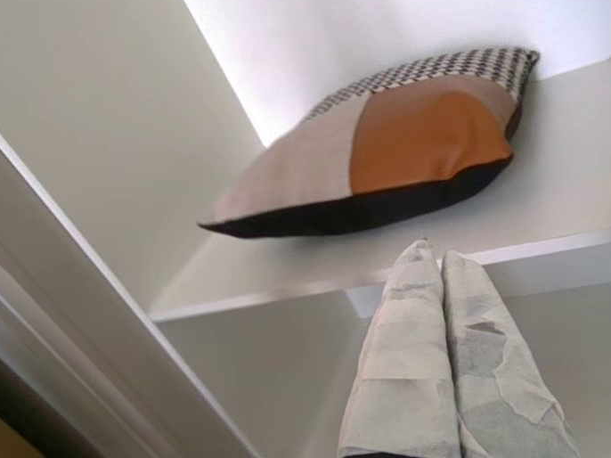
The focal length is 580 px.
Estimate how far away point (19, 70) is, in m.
0.707
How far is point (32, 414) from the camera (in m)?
0.815
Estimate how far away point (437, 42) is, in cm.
87.2
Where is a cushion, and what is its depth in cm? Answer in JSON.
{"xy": [399, 148], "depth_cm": 62.4}
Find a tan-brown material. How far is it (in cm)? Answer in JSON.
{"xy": [430, 126], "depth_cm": 61.5}
